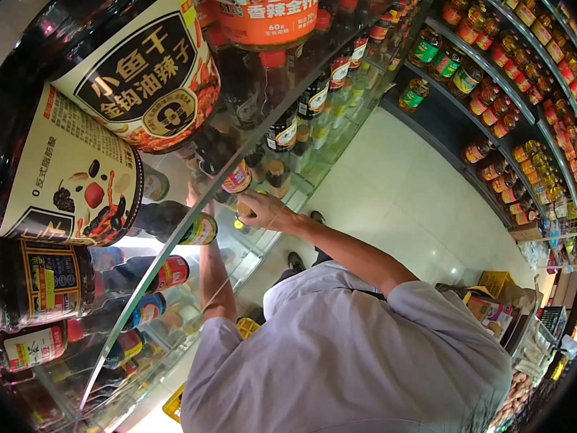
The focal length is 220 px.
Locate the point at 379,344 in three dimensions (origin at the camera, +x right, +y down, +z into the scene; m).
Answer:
(0.110, 0.157, 0.219)

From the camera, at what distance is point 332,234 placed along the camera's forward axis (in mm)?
429

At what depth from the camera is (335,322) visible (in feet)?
1.050

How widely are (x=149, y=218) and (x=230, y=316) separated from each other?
245mm

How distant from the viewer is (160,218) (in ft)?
0.909

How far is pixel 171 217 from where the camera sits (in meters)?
0.282

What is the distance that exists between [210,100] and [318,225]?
0.374m

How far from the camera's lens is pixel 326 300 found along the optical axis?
38.9cm

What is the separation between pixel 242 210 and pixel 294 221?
0.385 ft

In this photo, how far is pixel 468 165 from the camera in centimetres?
128.9

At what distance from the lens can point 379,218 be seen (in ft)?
4.509

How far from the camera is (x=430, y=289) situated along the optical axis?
277 mm

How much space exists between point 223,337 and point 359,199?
1.261 m

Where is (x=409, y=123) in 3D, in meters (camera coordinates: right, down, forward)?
(0.943, -0.689, 1.411)

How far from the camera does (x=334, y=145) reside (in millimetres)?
1026

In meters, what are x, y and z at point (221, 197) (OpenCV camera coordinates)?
(-0.171, -0.046, 0.545)
